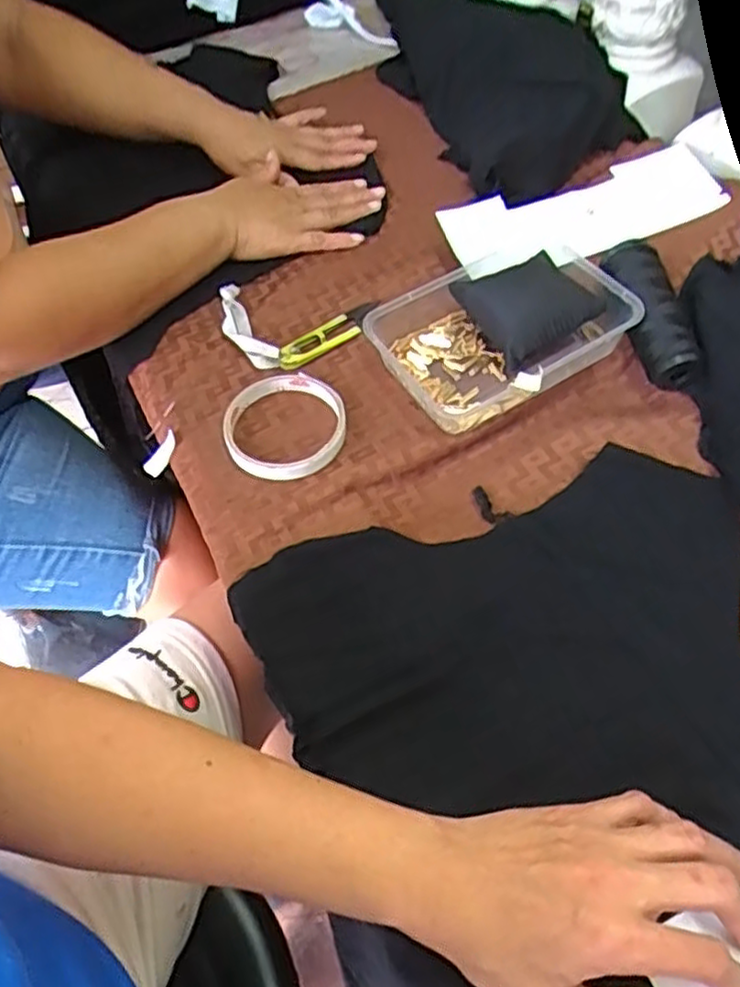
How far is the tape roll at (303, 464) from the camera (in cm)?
48.9
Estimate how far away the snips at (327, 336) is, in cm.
53.9
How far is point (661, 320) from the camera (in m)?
0.487
